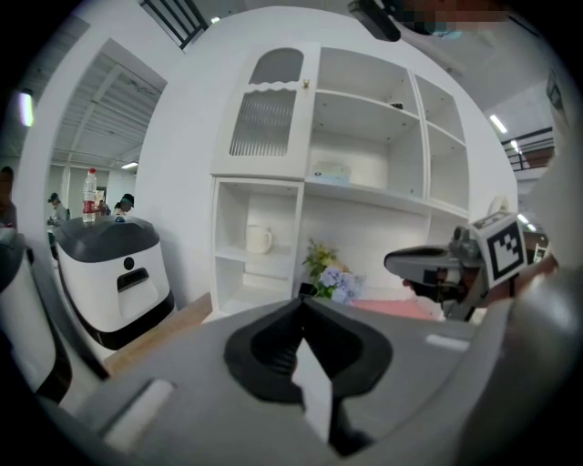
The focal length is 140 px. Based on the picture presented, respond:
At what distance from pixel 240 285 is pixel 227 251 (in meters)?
0.282

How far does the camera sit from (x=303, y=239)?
62.7 cm

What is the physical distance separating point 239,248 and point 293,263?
0.770ft

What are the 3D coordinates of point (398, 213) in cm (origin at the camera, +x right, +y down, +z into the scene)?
(50.7, -9.6, 57.0)

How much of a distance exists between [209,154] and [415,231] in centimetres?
113.1

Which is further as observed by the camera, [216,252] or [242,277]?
[242,277]

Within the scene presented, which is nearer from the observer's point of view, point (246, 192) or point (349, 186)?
point (349, 186)

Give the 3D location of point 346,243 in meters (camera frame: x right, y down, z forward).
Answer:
(0.249, 0.049, 0.625)

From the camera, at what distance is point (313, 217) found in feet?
2.015

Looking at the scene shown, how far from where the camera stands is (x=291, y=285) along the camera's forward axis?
412mm

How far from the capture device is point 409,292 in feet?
2.008

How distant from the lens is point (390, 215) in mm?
576

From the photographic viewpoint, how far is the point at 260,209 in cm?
61.1

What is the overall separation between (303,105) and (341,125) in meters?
0.204

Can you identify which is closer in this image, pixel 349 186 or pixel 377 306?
pixel 349 186

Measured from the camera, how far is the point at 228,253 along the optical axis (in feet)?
1.452

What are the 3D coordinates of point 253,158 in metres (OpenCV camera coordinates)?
(-0.117, -0.217, 0.363)

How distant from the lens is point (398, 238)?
0.597 metres

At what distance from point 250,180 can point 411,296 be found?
98.9 centimetres

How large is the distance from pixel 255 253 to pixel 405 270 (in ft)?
1.414

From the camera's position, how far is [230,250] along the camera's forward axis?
0.466 m
